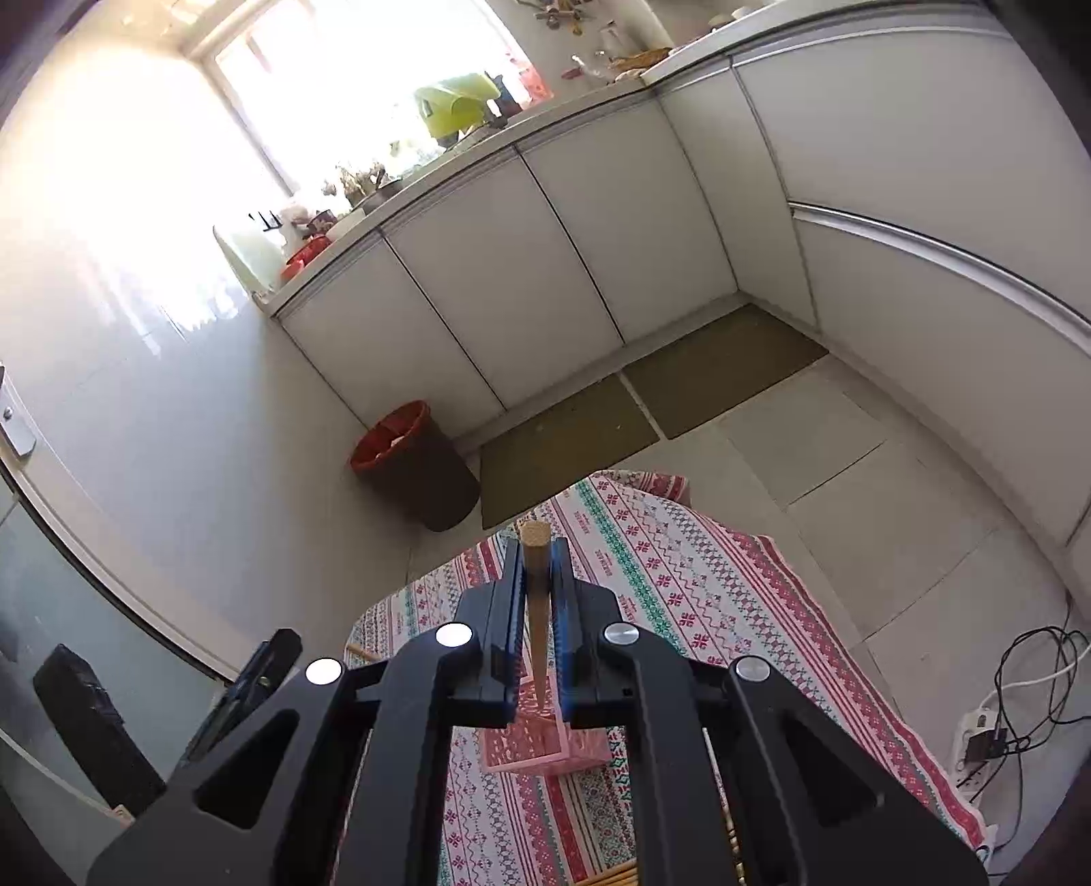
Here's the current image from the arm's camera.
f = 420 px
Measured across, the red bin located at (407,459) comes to 235 mm.
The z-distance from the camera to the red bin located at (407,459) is 995 mm.
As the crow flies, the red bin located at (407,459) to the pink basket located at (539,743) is 785 mm.
